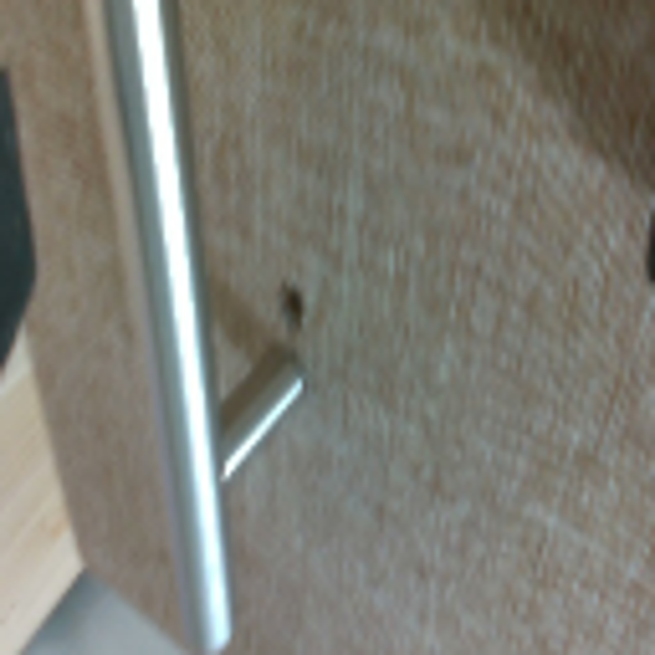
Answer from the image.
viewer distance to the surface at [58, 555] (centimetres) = 59
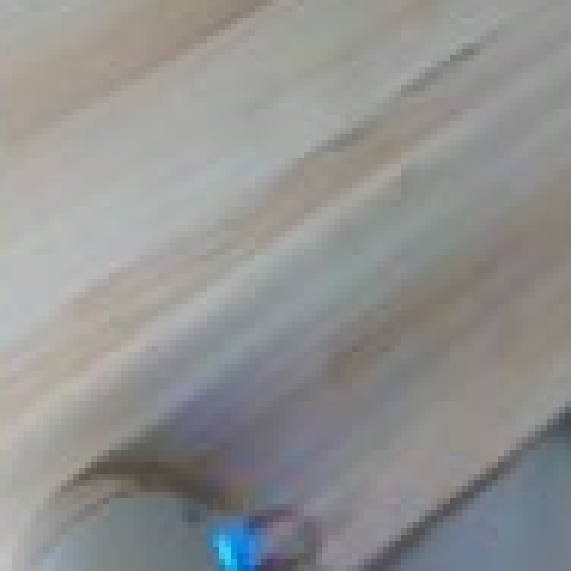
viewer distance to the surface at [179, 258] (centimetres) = 44
